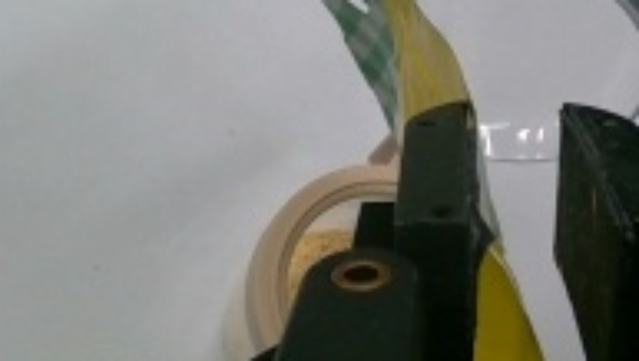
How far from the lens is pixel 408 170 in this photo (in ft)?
0.307

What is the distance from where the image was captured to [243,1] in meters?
0.346

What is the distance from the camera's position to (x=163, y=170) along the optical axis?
31.3 cm

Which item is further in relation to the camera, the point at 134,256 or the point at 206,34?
the point at 206,34

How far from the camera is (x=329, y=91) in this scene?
0.339 metres

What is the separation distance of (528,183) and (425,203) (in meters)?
0.277

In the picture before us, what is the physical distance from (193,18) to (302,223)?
0.506 ft

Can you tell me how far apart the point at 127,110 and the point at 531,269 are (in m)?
0.194

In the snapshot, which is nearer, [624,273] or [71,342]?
[624,273]

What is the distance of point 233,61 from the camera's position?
335 mm

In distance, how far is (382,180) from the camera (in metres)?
0.230

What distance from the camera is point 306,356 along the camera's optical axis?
0.064 m

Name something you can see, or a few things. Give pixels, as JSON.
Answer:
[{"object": "bag", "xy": [405, 41]}, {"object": "cup", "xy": [538, 41]}, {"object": "tan tape roll", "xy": [296, 256]}]

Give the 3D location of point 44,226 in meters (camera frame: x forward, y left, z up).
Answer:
(0.298, 0.103, -0.017)

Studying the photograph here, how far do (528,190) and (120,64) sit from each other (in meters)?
0.195

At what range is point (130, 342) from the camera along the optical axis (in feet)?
0.951

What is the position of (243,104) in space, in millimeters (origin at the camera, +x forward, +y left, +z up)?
(329, 32, 34)

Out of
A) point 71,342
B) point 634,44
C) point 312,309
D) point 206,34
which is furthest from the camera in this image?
point 206,34
